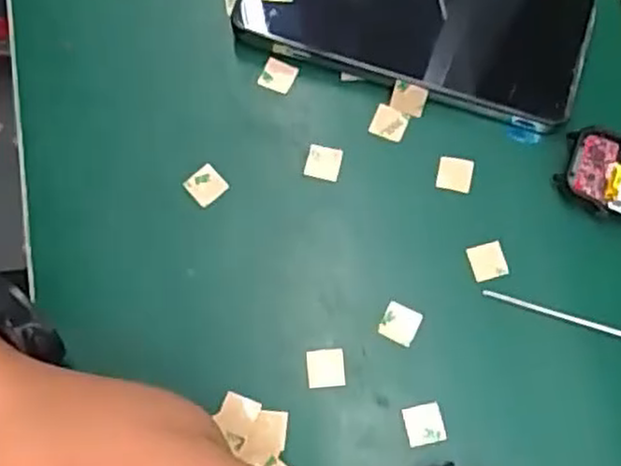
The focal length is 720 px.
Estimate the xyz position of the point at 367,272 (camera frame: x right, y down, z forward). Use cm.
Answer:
(2.5, 1.8, 32.0)

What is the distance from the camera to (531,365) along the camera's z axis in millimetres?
306

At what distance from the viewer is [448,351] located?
0.308 metres

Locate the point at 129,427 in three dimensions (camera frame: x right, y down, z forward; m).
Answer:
(-0.057, 0.061, 0.231)

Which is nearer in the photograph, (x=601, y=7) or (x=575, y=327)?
(x=575, y=327)

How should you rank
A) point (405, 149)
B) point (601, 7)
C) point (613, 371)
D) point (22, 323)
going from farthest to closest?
point (601, 7)
point (405, 149)
point (613, 371)
point (22, 323)

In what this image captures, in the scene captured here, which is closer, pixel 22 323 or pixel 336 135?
pixel 22 323

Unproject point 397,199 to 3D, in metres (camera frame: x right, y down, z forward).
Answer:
(0.040, -0.015, 0.330)

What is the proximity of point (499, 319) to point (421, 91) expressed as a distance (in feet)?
0.356

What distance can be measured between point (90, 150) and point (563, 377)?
0.233 m

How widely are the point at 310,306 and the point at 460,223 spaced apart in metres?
0.078

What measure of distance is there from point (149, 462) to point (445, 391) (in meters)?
0.133

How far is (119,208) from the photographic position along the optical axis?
0.328m

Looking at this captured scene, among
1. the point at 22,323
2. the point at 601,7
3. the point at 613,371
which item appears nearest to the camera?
the point at 22,323

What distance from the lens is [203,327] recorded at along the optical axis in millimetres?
311

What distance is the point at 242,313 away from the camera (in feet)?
1.028

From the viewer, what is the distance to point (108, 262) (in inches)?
12.59

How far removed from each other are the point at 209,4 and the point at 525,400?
236 millimetres

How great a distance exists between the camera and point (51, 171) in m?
0.331

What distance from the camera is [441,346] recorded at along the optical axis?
0.309m

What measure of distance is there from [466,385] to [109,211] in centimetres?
17.4

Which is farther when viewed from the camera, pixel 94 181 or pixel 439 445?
pixel 94 181

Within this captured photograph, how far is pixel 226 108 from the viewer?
13.37 inches
